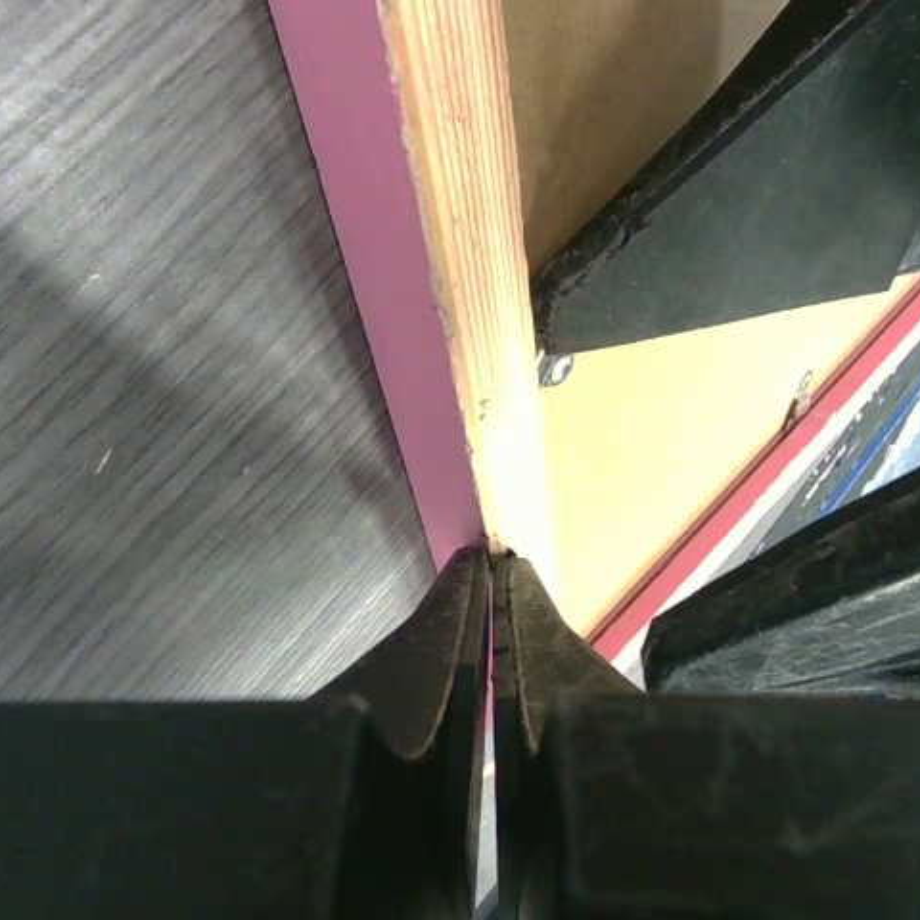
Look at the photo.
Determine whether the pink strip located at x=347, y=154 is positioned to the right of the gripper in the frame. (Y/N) N
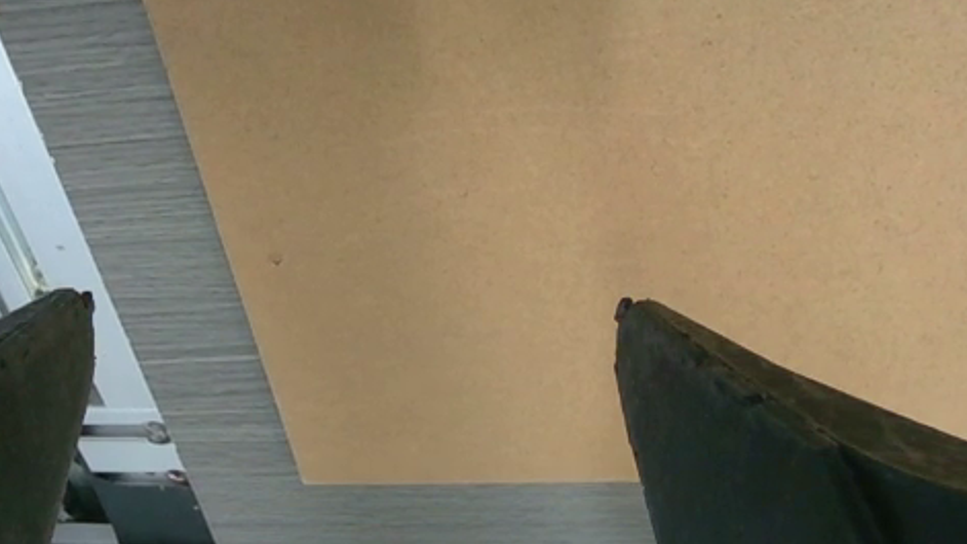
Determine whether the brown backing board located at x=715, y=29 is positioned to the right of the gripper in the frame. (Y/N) Y
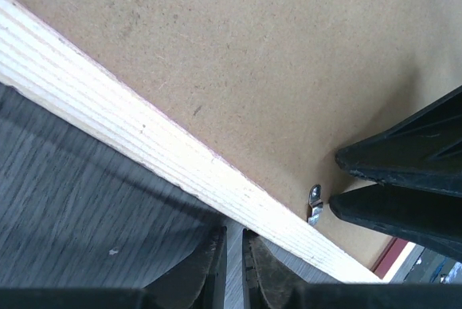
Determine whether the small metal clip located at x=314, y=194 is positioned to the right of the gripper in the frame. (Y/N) Y
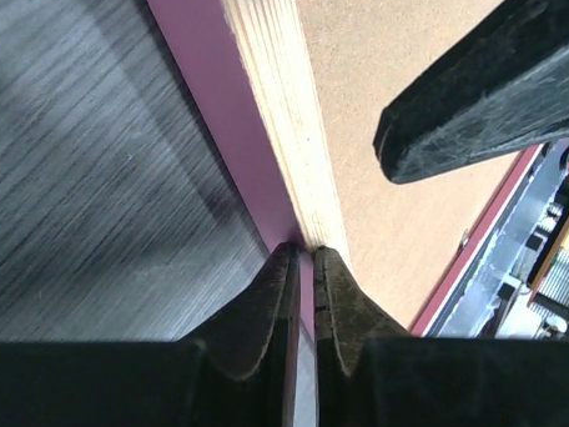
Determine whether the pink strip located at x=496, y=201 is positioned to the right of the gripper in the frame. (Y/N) Y
